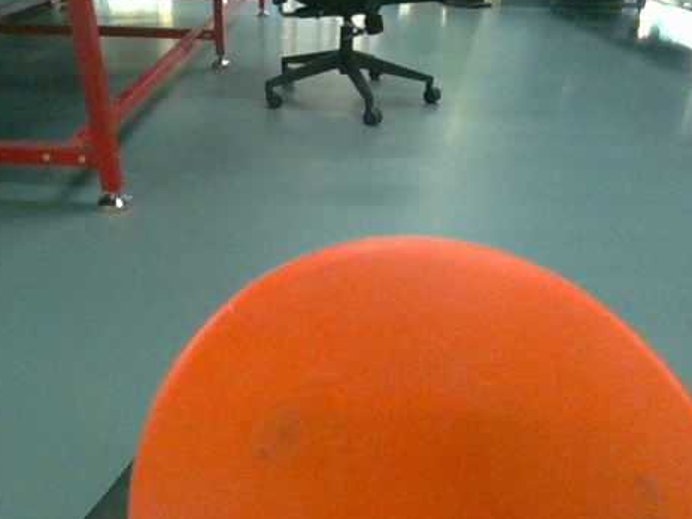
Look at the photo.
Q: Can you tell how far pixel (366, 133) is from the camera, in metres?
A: 1.942 m
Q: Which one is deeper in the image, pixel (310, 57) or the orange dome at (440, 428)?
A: Pixel (310, 57)
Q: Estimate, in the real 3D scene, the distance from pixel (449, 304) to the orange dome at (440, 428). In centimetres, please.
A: 1.7 cm
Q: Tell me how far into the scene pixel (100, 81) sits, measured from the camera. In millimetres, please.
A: 1257 mm
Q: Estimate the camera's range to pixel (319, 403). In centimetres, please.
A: 7.3 cm
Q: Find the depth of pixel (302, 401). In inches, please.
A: 2.9 in
